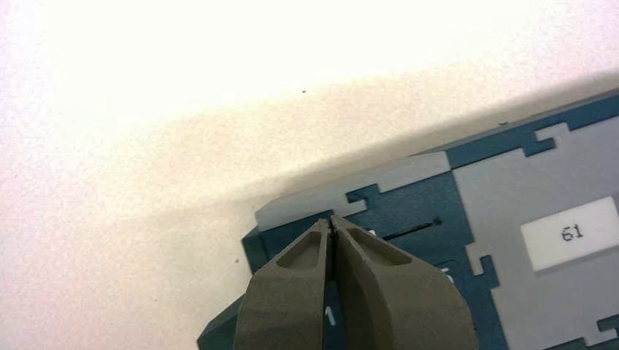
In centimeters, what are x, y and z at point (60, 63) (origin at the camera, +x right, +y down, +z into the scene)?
(-19.3, -8.9, 24.3)

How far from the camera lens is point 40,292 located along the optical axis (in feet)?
0.801

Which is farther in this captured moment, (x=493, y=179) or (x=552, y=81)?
(x=552, y=81)

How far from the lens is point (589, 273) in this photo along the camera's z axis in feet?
0.515

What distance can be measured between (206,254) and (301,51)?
17.4 centimetres

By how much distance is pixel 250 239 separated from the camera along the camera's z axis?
0.158m

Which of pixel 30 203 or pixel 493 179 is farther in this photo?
pixel 30 203

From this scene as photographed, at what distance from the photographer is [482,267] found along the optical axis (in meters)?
0.156

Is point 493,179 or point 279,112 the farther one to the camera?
point 279,112

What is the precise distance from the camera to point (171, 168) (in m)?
0.244

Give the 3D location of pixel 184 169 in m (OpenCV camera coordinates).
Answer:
(-0.096, -0.006, 0.244)

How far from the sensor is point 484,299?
6.15 inches

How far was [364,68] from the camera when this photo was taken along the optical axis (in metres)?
0.244

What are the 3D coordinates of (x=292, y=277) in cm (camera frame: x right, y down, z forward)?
(-0.4, 2.6, 8.3)

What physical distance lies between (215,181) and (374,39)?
0.541 feet

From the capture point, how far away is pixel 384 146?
0.805 ft

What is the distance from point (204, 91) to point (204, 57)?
0.087 feet

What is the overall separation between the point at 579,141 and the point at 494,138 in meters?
0.043

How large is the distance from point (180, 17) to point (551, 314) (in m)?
0.306

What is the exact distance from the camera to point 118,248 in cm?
24.4

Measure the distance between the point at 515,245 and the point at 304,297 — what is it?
134 mm
